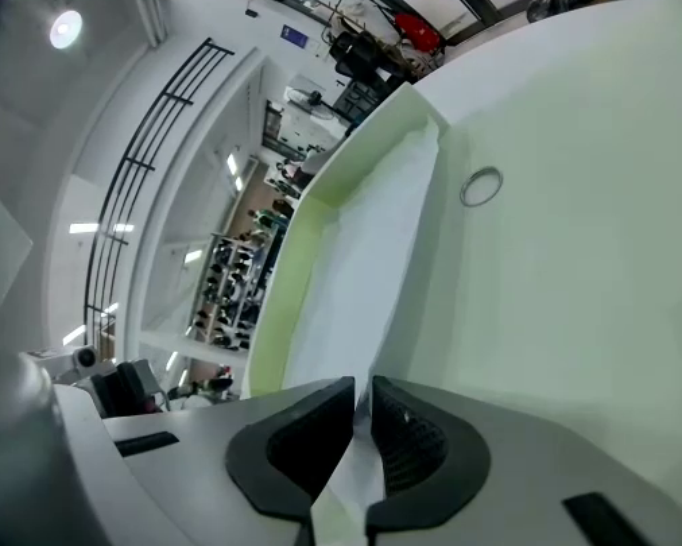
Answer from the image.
| less depth (the spot at pixel 487,142 vs the spot at pixel 198,356) | the spot at pixel 487,142 |
| camera depth of the spot at pixel 534,366 | 0.05 meters |
| farther from lens, the spot at pixel 340,122 or the spot at pixel 520,372 | the spot at pixel 340,122 |
